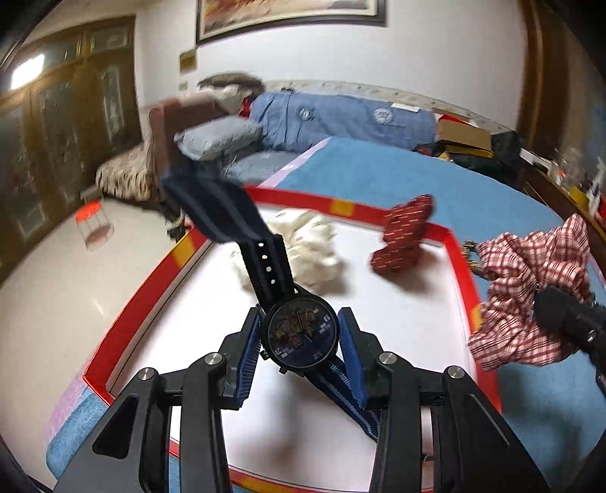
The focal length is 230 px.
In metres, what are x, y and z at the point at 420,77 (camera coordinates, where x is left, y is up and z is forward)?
(-0.905, 1.329, 1.195)

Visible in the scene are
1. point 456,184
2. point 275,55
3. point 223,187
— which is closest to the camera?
point 223,187

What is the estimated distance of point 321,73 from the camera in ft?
4.86

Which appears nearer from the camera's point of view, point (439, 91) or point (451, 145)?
point (451, 145)

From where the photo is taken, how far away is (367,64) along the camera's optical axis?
130.0cm

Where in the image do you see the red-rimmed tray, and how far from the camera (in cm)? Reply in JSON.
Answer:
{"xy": [456, 258], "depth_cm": 20.8}

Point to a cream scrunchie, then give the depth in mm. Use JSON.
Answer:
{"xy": [314, 250], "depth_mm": 177}

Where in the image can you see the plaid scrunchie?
[530, 288]

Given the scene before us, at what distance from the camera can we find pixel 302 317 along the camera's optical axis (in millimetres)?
111

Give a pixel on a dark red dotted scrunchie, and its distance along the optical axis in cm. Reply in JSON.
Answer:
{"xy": [405, 239], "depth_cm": 16.9}

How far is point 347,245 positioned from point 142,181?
1.95 m

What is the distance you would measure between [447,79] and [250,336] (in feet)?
6.62

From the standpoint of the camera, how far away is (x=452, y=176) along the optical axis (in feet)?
1.52

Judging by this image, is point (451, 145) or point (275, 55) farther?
point (275, 55)

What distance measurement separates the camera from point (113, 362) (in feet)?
0.35

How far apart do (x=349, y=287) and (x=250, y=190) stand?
6.51 inches

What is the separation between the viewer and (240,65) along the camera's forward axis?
1620 millimetres

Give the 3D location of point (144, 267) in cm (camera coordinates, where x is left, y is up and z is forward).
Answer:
(102.8, -8.6, 128.1)

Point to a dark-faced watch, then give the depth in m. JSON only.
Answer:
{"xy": [301, 334], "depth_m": 0.108}

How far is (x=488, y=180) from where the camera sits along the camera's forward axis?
0.50 metres

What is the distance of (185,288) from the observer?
0.583 ft

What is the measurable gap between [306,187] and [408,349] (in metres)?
0.27
